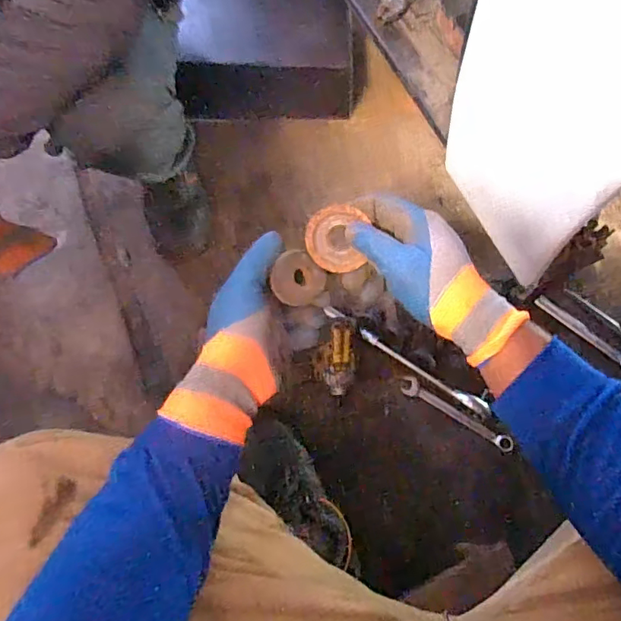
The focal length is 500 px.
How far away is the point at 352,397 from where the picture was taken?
2.699ft

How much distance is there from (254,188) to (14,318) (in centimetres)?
44.2

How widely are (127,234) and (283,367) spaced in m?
0.366

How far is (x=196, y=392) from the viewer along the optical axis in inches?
15.20

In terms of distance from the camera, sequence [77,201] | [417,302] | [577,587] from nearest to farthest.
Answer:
[417,302] < [577,587] < [77,201]

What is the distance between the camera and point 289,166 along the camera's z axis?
3.101ft

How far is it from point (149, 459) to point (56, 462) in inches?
3.55

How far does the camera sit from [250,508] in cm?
50.6

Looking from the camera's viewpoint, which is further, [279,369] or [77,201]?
[77,201]

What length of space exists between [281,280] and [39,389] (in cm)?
57.6

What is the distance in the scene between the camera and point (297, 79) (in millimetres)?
896

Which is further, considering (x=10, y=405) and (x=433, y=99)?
(x=10, y=405)

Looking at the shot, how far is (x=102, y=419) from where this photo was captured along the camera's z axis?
0.841m

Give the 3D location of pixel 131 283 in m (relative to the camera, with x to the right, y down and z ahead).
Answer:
(-0.301, -0.049, 0.882)

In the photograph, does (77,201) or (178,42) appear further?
(77,201)

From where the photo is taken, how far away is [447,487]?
785 mm

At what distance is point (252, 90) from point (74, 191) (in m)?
0.362

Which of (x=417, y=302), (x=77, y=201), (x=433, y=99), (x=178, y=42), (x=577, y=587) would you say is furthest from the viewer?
(x=77, y=201)

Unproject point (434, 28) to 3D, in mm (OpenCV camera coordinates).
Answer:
(157, -359, 594)

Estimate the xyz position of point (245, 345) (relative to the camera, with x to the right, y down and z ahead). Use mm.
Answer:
(-50, 26, 404)

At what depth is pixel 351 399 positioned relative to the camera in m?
0.822

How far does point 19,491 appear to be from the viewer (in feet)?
1.240

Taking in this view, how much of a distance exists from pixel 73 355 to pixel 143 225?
0.238 metres
